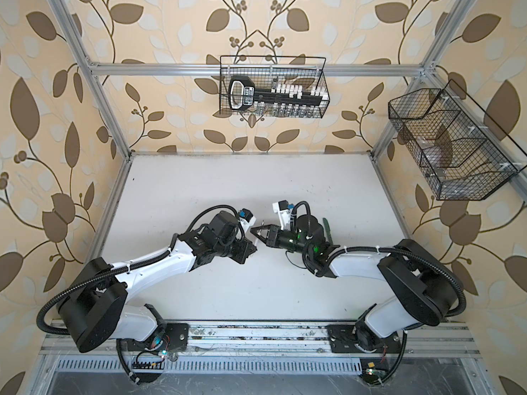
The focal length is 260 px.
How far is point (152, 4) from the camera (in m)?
0.799
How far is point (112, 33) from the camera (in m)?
0.860
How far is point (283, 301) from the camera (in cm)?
81.8
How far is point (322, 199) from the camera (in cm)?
107.0
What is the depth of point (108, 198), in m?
1.133
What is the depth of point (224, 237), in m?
0.664
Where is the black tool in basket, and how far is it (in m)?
(243, 95), 0.854 m
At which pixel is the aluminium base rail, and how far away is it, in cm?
(215, 348), 73.8 cm
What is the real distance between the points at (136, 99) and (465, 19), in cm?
112.9
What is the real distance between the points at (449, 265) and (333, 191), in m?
0.438
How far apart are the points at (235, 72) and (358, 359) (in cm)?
96.1
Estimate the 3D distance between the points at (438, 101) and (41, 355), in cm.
141.6
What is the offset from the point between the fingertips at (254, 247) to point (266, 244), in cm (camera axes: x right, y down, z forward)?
2.9, -2.4, -6.0
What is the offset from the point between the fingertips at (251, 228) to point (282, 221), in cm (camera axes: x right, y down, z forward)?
9.0, -3.4, -5.6
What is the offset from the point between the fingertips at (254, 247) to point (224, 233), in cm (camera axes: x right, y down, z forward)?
-9.0, -7.8, -16.2
